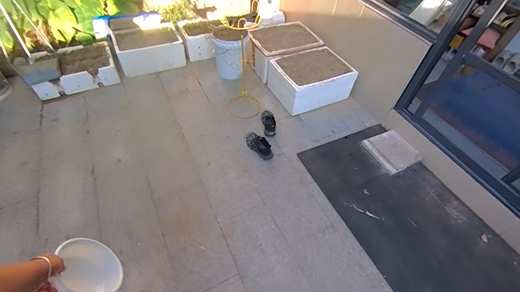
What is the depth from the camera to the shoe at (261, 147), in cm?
182.3
